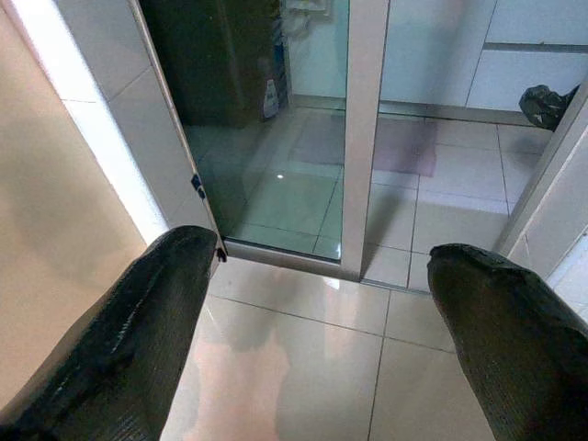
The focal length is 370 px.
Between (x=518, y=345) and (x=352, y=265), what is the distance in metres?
0.812

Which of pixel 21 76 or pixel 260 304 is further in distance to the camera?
pixel 260 304

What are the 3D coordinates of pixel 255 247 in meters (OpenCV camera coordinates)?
(-0.093, 0.082, 0.944)

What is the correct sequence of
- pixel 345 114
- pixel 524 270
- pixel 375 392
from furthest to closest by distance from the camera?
pixel 375 392
pixel 345 114
pixel 524 270

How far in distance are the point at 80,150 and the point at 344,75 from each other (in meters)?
0.436

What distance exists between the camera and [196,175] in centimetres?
82.3

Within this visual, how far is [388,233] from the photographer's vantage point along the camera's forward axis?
3.179 feet

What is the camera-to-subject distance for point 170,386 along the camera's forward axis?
75 millimetres

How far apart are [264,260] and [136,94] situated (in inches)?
19.67

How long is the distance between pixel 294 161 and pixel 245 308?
0.367 metres

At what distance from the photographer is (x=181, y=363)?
0.268 ft

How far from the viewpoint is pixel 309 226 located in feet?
2.851

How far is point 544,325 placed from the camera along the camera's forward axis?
0.209ft

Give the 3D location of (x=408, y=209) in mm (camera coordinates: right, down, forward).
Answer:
(314, -17, 1012)

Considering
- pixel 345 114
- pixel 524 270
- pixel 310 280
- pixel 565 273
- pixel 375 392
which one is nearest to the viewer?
pixel 524 270

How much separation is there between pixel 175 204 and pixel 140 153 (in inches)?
5.95

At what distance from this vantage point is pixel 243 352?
815 mm

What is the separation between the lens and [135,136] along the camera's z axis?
0.616 meters

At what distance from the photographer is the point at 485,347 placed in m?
0.078

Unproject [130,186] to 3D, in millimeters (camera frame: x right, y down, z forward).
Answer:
(-286, -51, 655)

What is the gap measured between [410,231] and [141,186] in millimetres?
654

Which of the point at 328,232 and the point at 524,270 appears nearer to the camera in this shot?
the point at 524,270
